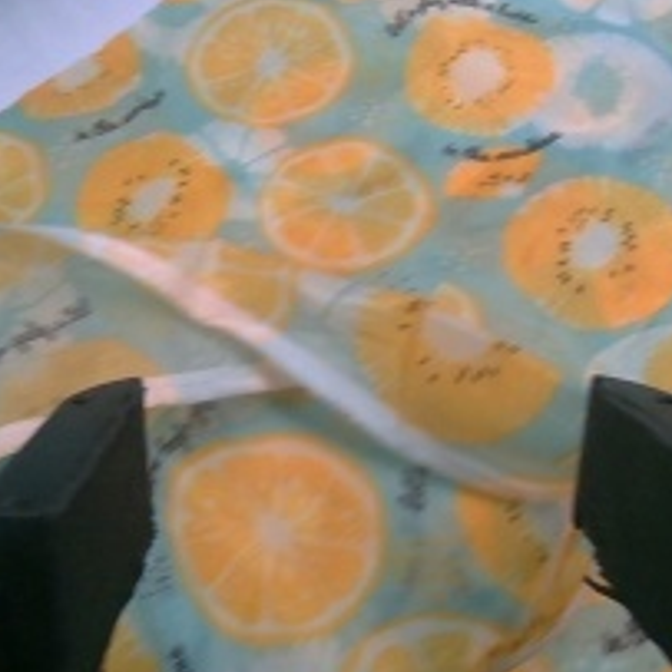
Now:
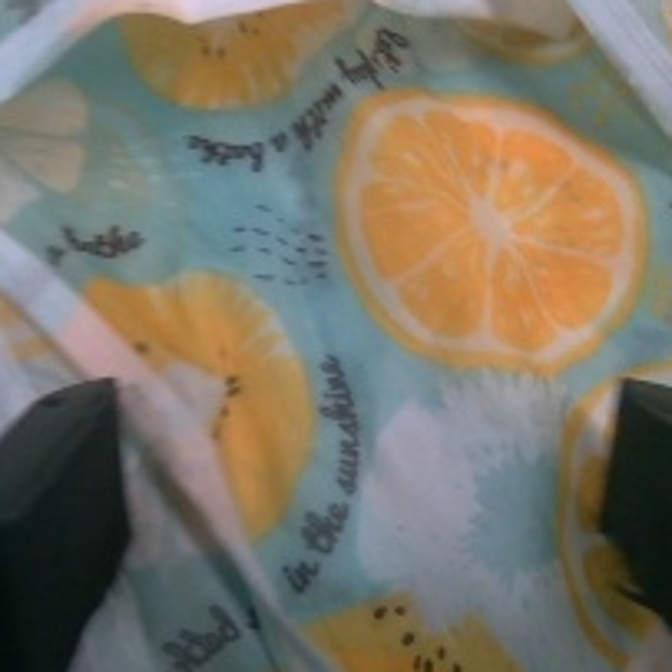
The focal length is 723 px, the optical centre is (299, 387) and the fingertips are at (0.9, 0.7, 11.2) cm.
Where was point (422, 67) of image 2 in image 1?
[224, 422]
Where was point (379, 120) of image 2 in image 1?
[186, 479]
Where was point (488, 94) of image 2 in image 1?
[275, 430]
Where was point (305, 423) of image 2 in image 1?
out of view
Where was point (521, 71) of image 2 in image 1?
[292, 412]
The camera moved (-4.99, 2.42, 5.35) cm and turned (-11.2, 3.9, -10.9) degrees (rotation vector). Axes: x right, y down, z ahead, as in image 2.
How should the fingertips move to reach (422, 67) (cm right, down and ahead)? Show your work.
Match in image 1: (224, 422)
Lens distortion: small
Without the rotation = (224, 422) rotated by (11.2, -3.9, 10.9) degrees = (181, 260)
Shift in x = 181 - 422 = -241 px
Pixels from centre = 181 - 299 = -118 px
Depth = (focal length * move right - pixels from centre * move ahead) / shift = (723 * (-4.99) - (-118) * 5.35) / (-241) = (-3607.77 - (-631.3)) / (-241) = -2976.47 / (-241) = 12.4 cm
Right of the camera = (x - centre x) * depth / focal length = (422 - 299) * 12.4 / 723 = 2.1 cm
Down from the camera = (y - centre y) * depth / focal length = (67 - 387) * 12.4 / 723 = -5.5 cm
From the fingertips = (right, down, depth) - fingertips = (2.1, -5.5, 12.4) - (0.9, 0.7, 11.2) = (1.2, -6.2, 1.2) cm
If I closed now, would that point be between the fingertips? no
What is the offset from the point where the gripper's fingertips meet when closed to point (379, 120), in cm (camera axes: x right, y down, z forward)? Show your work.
Match in image 1: (186, 479)
Lens distortion: small
Without the rotation = (186, 479) rotated by (11.2, -3.9, 10.9) degrees = (133, 310)
Shift in x = 133 - 379 = -246 px
Pixels from centre = 133 - 299 = -166 px
Depth = (focal length * move right - pixels from centre * move ahead) / shift = (723 * (-4.99) - (-166) * 5.35) / (-246) = (-3607.77 - (-888.1)) / (-246) = -2719.67 / (-246) = 11.1 cm
Right of the camera = (x - centre x) * depth / focal length = (379 - 299) * 11.1 / 723 = 1.2 cm
Down from the camera = (y - centre y) * depth / focal length = (120 - 387) * 11.1 / 723 = -4.1 cm
From the fingertips = (right, down, depth) - fingertips = (1.2, -4.1, 11.1) - (0.9, 0.7, 11.2) = (0.3, -4.8, -0.1) cm
If I closed now, would that point be between the fingertips? no
